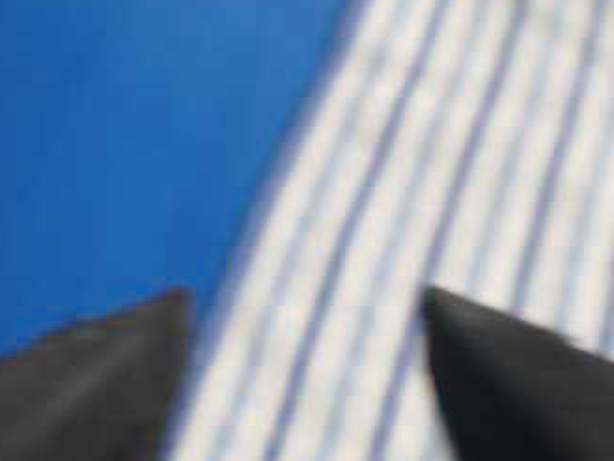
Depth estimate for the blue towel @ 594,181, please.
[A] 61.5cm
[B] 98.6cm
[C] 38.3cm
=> [C] 38.3cm
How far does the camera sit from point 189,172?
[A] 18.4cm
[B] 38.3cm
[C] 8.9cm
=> [B] 38.3cm
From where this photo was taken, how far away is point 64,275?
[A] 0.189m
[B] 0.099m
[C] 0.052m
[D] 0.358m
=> [D] 0.358m
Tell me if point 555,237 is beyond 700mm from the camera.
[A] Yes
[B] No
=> [B] No
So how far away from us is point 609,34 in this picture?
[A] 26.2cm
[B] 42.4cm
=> [B] 42.4cm
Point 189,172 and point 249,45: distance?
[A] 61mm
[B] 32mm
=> [A] 61mm
